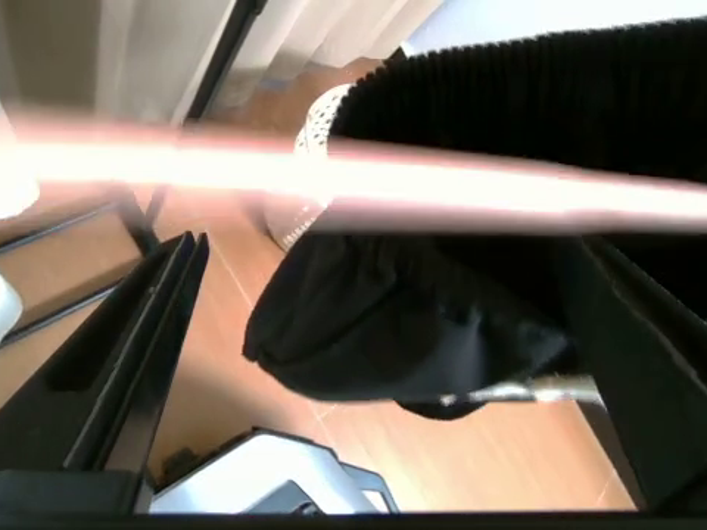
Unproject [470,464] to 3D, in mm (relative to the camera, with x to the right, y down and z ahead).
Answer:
(340, 580, 1397)

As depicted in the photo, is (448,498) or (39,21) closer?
(39,21)

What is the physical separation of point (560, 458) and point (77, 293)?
1505 millimetres

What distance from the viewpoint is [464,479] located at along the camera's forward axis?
1.376 meters

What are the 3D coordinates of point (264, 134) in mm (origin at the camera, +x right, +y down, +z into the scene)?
(-242, -355, 1300)

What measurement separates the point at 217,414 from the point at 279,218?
18.76 inches

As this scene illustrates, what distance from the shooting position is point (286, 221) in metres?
1.136

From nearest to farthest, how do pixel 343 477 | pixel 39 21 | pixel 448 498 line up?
pixel 39 21 < pixel 343 477 < pixel 448 498

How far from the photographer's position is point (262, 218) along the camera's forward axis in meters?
1.260

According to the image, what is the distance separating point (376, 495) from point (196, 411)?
0.421 m

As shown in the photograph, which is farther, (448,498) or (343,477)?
(448,498)

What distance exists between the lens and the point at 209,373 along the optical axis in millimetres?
1079

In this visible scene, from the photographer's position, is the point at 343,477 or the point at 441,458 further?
the point at 441,458

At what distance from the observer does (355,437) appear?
1235 millimetres

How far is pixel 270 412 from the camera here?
112.6cm

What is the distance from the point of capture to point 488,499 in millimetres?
1400

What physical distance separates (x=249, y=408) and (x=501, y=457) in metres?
0.815

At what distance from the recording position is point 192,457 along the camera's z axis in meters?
1.006

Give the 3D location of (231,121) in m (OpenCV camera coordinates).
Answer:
(-0.320, -0.378, 1.255)

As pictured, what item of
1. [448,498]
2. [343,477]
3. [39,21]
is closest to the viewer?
[39,21]

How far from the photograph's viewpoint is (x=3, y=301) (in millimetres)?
550

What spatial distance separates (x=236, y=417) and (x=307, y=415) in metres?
0.179

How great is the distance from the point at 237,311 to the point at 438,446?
0.684m
